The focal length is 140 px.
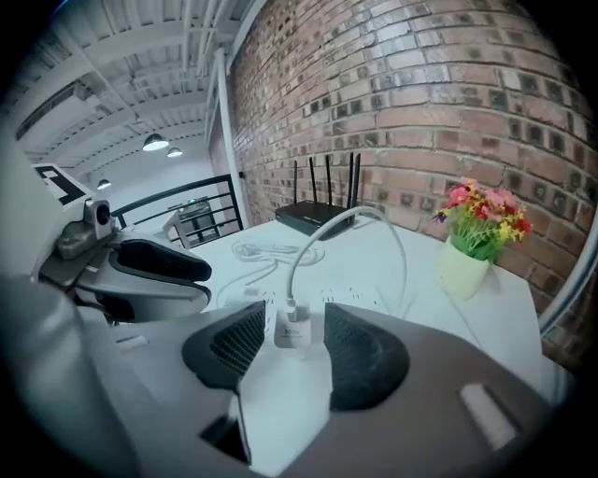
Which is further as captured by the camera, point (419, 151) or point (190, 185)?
point (190, 185)

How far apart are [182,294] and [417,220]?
1.686 ft

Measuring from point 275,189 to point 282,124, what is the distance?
0.445m

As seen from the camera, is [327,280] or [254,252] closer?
[327,280]

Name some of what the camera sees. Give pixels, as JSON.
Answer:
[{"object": "charger", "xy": [291, 329]}, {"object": "strip", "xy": [350, 300]}]

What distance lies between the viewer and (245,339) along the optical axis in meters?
0.076

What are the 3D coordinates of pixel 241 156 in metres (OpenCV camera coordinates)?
(-0.643, -0.898, 1.418)

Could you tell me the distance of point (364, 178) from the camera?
43.9cm

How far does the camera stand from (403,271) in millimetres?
233

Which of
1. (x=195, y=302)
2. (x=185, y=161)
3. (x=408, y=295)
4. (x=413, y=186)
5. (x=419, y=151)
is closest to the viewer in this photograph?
(x=195, y=302)

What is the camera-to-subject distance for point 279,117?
66.7cm

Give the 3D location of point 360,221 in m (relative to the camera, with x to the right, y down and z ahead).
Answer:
(0.209, -0.045, 0.450)

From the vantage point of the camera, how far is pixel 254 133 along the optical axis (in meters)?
0.979

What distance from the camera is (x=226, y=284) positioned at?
25.4cm

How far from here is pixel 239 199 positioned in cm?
146.2

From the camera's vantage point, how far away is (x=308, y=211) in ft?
1.511

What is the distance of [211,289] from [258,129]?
1145 mm

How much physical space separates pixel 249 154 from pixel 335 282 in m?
1.410
